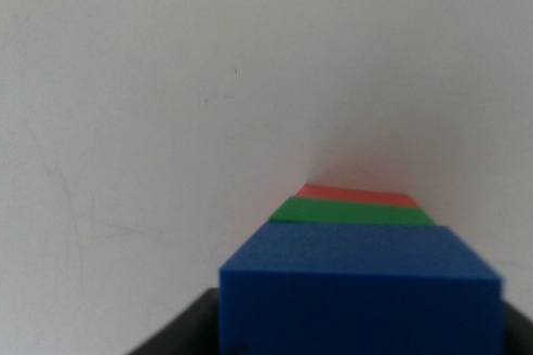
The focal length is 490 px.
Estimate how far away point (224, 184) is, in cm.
23.2
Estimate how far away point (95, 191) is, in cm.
23.5
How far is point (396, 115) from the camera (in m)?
0.23
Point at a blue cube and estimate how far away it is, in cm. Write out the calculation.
Pixel: (362, 303)
Edges: (221, 306), (503, 306)
Apparent size = 503 - 221 = 282 px
True size ~ 5.5 cm
Distance = focal length * true size / apparent size = 490 * 5.5 / 282 = 9.6 cm
